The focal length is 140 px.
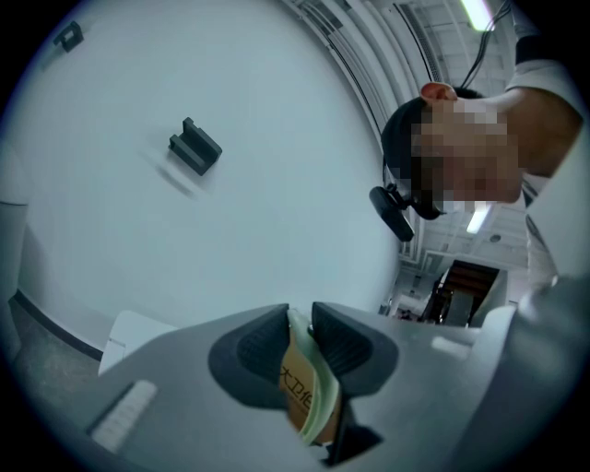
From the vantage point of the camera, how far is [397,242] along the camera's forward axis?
9.027 feet

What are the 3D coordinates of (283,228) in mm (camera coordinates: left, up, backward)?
(70, 39, -713)

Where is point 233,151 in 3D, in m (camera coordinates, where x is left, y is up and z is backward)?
(0.261, 0.348, -0.496)

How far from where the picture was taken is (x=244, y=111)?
18.86 inches

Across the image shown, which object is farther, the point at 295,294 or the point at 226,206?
the point at 295,294

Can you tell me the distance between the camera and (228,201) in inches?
20.45

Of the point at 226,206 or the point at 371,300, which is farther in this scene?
the point at 371,300

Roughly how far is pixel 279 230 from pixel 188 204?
419mm

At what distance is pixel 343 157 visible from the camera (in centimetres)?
97.1

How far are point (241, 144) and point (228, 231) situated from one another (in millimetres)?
377

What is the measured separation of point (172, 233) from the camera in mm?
401

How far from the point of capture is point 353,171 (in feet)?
3.557

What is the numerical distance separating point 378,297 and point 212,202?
294.1 cm

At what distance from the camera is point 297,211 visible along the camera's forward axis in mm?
755

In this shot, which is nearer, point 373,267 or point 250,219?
point 250,219

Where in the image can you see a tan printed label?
(293, 387)

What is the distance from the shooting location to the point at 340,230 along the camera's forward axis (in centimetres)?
105.8

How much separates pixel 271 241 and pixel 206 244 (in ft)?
0.975
